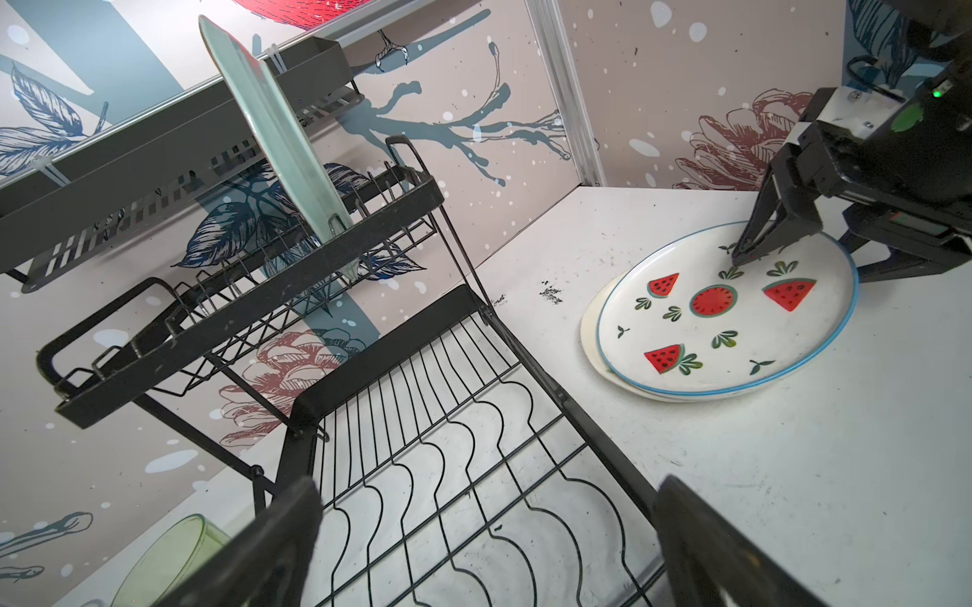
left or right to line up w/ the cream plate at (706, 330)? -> Should be right.
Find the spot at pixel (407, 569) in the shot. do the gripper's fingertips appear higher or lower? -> In the shot, the gripper's fingertips appear higher than the spot at pixel (407, 569).
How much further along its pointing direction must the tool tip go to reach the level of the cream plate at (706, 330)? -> Roughly 9 in ahead of the tips.
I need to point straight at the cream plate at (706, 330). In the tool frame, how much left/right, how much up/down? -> Go 9 in to the right and 4 in down.
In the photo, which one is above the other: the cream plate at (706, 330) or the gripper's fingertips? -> In the photo, the cream plate at (706, 330) is above the gripper's fingertips.
